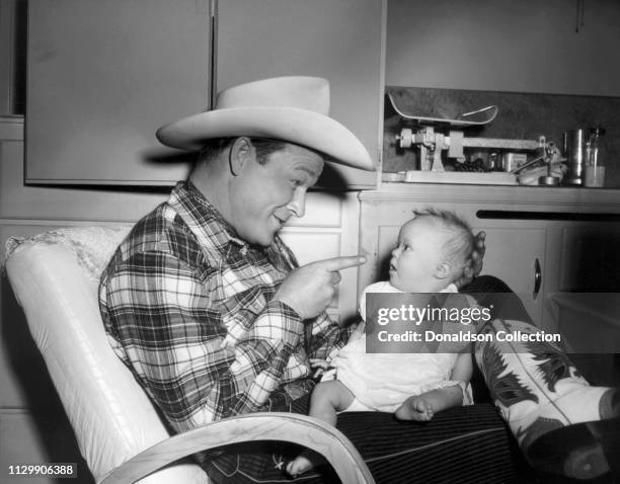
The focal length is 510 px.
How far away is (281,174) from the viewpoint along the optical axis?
0.97 meters

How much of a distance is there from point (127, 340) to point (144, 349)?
1.4 inches

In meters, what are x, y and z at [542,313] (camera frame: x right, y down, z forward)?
(0.73, 0.22, 1.60)

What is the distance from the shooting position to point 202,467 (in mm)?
817

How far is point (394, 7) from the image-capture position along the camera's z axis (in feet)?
6.76

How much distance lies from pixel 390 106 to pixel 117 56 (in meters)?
1.08

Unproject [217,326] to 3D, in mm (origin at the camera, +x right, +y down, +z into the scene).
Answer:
(-148, 135, 811)

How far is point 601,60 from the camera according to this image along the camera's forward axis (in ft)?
6.88

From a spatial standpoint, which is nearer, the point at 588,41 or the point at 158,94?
the point at 158,94

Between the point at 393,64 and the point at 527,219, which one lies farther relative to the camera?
the point at 393,64

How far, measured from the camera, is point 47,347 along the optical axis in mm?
792

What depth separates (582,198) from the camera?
1562mm

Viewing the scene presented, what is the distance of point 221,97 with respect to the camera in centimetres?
107

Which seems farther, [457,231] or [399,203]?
[399,203]

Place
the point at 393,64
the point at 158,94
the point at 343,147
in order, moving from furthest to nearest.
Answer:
the point at 393,64 > the point at 158,94 > the point at 343,147

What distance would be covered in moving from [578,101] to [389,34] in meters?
0.85

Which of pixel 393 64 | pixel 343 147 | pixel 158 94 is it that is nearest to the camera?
pixel 343 147

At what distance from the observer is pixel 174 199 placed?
919 millimetres

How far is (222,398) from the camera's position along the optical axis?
2.53 feet

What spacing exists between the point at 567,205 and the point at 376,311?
0.88 meters

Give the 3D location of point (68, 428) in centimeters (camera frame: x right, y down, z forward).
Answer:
(-74, 57, 157)

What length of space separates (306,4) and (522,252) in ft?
3.24

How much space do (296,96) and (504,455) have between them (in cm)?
76
